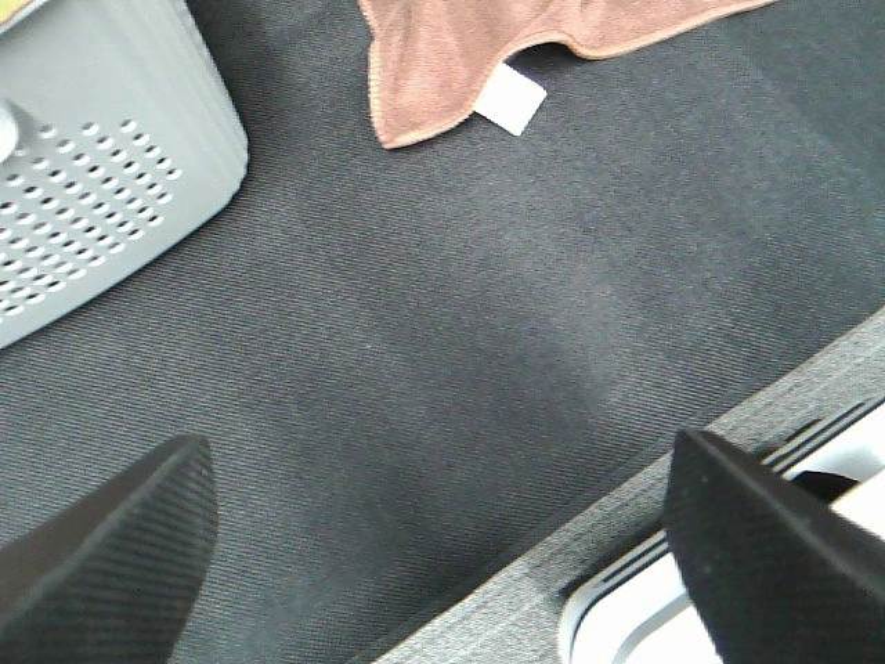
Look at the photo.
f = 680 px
Q1. What's the left-right and up-down distance between where the gripper is pointing and the white tag at column 512, row 97?
A1. Right by 4.1cm, then up by 4.6cm.

Q2. From the fingertips, how far forward (along the gripper axis) is the brown towel at column 434, row 54?
A2. 28.0cm.

Q3. I need to point straight at the white bin at column 125, row 139. How much left/right, how much up/down?
A3. Left by 11.6cm, then up by 3.8cm.

Q4. Robot, how far forward along the approach axis is the white tag at column 512, row 97 from your fingertips?
A4. 26.3cm.

Q5. What is the distance between the camera and the white bin at column 125, row 139?
A5. 25.9cm.

